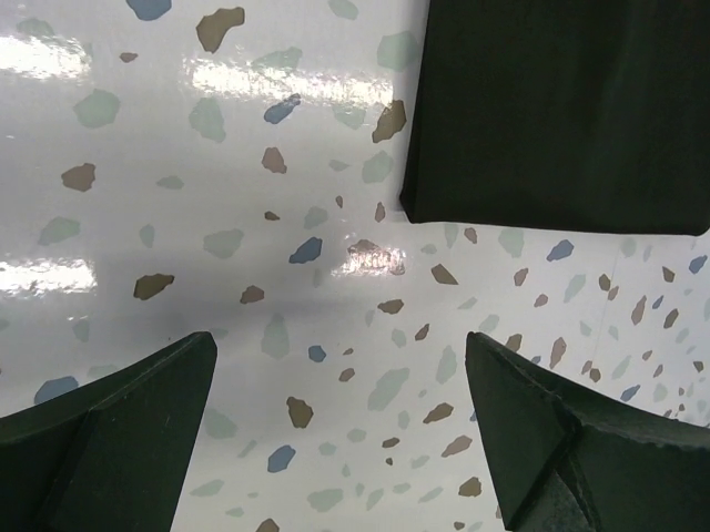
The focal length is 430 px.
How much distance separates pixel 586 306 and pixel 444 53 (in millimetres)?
175

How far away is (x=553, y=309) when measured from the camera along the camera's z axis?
254mm

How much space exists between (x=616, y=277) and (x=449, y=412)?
136 mm

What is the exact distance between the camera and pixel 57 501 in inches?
2.78

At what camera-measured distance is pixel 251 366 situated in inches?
7.43

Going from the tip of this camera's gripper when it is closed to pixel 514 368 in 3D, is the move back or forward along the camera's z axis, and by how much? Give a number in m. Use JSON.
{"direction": "back", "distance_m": 0.042}

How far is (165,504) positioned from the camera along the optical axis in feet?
0.362

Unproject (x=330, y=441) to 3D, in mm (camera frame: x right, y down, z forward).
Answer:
(-16, 87, 217)

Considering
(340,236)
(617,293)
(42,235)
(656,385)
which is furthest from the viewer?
(656,385)

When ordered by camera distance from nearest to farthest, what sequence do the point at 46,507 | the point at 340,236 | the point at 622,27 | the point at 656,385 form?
the point at 46,507 < the point at 340,236 < the point at 622,27 < the point at 656,385

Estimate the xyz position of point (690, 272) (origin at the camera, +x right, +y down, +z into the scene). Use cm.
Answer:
(22.9, 0.2, 29.9)

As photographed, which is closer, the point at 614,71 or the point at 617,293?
the point at 614,71

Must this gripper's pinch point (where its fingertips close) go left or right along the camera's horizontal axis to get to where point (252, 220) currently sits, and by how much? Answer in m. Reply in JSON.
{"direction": "left", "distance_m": 0.035}

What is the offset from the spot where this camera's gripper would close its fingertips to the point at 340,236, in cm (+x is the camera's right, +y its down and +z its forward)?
(-0.1, -3.9, 4.0)

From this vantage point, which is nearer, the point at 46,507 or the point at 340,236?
the point at 46,507

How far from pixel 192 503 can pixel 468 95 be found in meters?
0.224

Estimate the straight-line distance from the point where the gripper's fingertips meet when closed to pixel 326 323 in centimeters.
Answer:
5.0

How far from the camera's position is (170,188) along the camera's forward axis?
0.514 ft

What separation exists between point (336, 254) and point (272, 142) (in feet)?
0.177

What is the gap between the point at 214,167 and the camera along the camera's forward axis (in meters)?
0.161

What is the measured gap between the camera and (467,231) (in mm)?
214

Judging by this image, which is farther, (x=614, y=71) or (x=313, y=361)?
(x=614, y=71)

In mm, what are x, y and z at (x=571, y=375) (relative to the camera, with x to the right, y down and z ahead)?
(136, 68, 278)

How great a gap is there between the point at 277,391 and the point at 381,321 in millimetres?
58

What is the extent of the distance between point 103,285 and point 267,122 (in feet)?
0.281

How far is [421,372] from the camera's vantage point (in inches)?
8.96

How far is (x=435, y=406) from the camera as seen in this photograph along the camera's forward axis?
238mm
